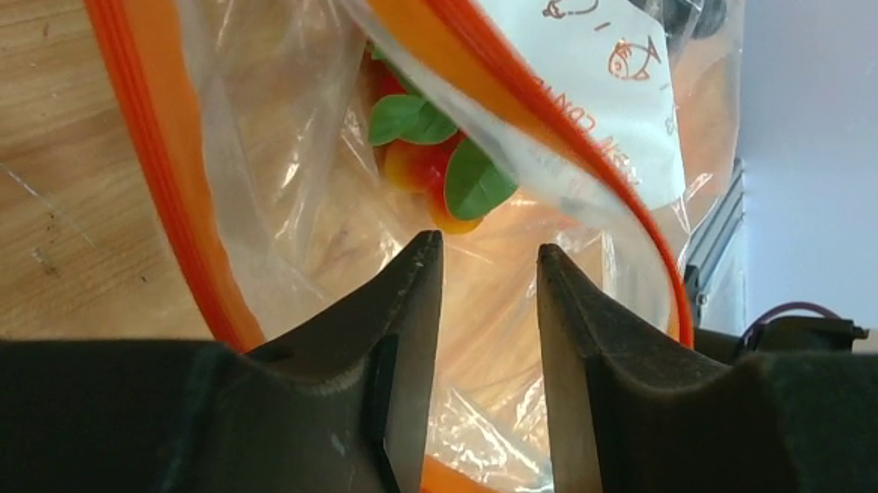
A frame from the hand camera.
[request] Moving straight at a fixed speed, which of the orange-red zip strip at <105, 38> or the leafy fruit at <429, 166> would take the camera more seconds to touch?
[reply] The leafy fruit
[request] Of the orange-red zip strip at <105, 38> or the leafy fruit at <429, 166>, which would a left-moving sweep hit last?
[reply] The orange-red zip strip
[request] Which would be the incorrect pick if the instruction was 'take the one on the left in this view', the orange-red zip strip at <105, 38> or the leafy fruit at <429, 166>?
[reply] The leafy fruit
